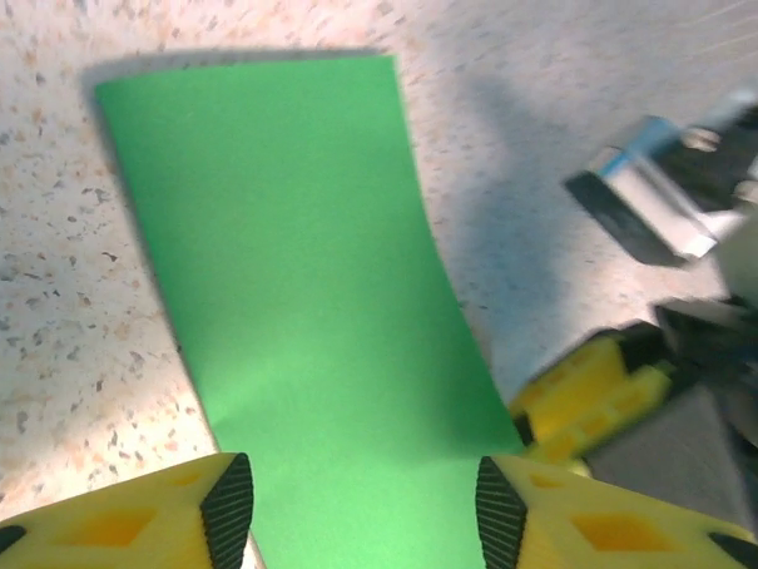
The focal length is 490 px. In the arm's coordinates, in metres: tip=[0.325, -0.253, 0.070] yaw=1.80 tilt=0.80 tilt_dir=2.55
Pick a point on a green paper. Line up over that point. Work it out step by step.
Green paper: at (338, 370)
Going straight down, the gripper lands at: (240, 425)
Offset right in the picture: about 0.033 m
Offset up in the picture: about 0.014 m
Picture right, in the arm's axes = (cos(yaw), sin(yaw)) = (cos(1.80), sin(1.80)) = (-0.227, 0.974)
Picture up, in the arm's axes = (-sin(yaw), cos(yaw)) = (-0.974, -0.227)
Move = offset right * picture right + offset up * picture up = 0.033 * (-0.227, 0.974) + 0.014 * (-0.974, -0.227) = (-0.021, 0.029) m
Target = tip + move = (0.325, -0.253) + (-0.021, 0.029) = (0.304, -0.224) m
Distance to move = sqrt((-0.021)^2 + 0.029^2) = 0.036 m
Already lined up (within 0.02 m)? 0.036 >= 0.02, so no
